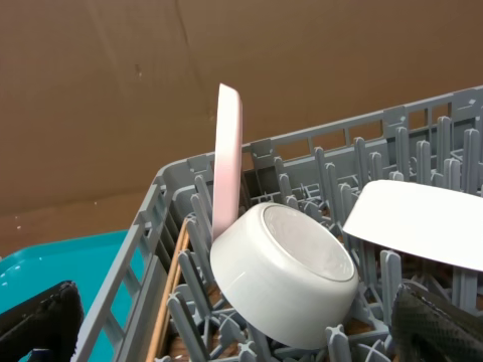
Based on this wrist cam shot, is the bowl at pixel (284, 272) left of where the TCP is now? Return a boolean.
False
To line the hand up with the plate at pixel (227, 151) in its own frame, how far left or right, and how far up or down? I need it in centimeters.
0.8 left and 2.3 down
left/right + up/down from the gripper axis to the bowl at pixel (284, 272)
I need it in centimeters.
3.2 right and 7.5 down
